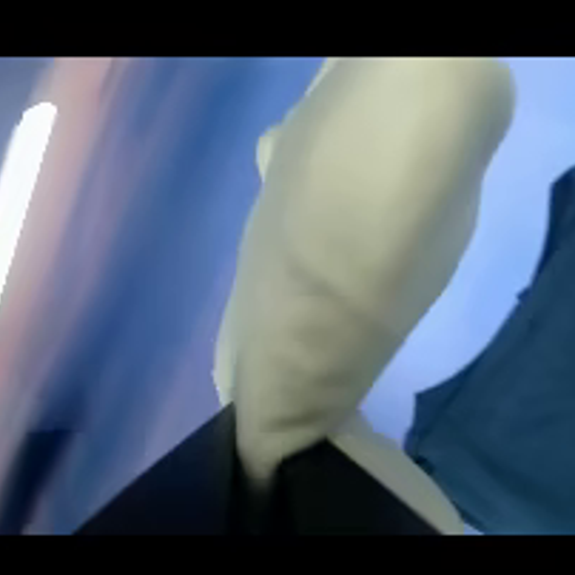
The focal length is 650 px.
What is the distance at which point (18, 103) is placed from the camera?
1.639 ft

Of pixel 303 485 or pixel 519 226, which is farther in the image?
pixel 519 226

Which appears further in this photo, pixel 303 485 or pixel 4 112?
pixel 4 112

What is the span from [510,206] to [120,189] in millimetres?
280

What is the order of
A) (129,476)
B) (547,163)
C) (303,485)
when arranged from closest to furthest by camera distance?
(303,485) → (547,163) → (129,476)

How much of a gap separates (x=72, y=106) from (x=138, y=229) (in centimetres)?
10.4

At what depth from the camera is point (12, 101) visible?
50.0 cm

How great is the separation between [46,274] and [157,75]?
0.582 feet

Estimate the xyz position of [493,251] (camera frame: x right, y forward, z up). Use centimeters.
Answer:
(12.6, 41.2, 2.1)

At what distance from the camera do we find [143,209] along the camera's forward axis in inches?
19.83

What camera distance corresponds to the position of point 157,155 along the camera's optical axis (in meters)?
0.497

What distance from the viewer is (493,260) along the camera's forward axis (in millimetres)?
413

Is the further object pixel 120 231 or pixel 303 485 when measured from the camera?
pixel 120 231

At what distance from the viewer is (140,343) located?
1.730 feet

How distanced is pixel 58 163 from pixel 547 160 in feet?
1.129

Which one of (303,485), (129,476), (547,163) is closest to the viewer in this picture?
(303,485)

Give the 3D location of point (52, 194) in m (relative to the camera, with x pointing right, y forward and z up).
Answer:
(-0.183, 0.503, 0.072)

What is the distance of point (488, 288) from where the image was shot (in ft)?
1.361

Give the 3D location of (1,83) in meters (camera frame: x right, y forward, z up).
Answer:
(-0.220, 0.500, 0.156)

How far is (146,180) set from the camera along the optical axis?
0.500 metres

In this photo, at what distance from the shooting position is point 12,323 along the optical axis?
0.520 m

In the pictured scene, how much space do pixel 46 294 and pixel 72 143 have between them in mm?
121

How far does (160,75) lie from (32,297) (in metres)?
0.202
